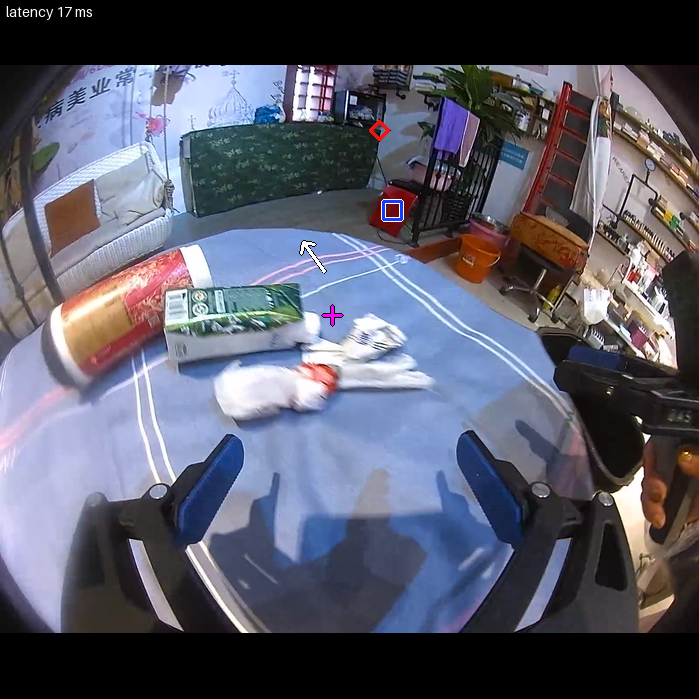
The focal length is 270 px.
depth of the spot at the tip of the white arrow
The distance between the camera and the spot at the tip of the white arrow comes out to 0.35 m.
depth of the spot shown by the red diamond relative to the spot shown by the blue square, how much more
Depth-wise, the spot shown by the red diamond exceeds the spot shown by the blue square by 0.50 m.
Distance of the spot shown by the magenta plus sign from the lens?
Seen from the camera, the spot shown by the magenta plus sign lies at a depth of 0.27 m.
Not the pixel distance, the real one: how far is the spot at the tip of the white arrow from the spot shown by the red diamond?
The distance from the spot at the tip of the white arrow to the spot shown by the red diamond is 2.88 m.
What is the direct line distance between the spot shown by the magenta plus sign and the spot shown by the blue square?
The 3D distance between the spot shown by the magenta plus sign and the spot shown by the blue square comes to 1.63 m.
